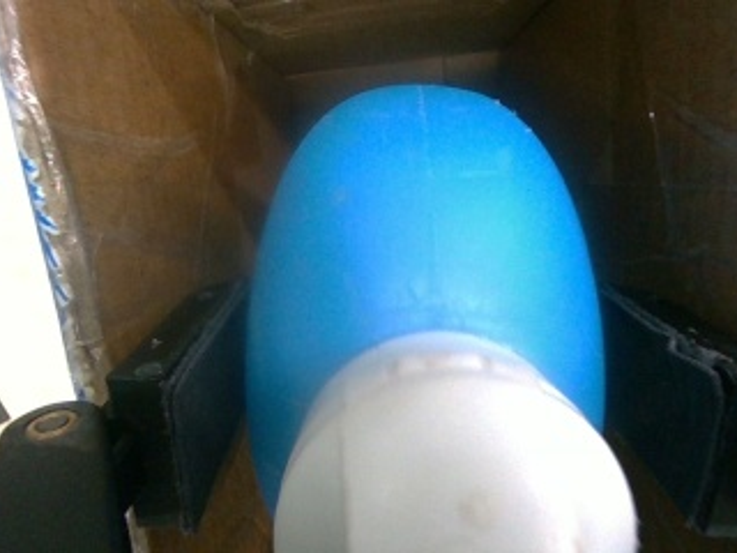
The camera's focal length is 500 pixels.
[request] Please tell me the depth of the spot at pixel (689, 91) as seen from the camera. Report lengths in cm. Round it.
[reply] 8 cm
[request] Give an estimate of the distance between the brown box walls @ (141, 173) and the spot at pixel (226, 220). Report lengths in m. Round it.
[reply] 0.04 m
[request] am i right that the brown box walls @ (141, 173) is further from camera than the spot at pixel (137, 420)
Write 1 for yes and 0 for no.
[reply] 1
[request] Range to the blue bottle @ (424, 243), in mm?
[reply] 67 mm
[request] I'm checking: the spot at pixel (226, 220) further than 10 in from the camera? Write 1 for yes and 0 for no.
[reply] 0
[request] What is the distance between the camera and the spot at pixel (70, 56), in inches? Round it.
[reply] 3 in
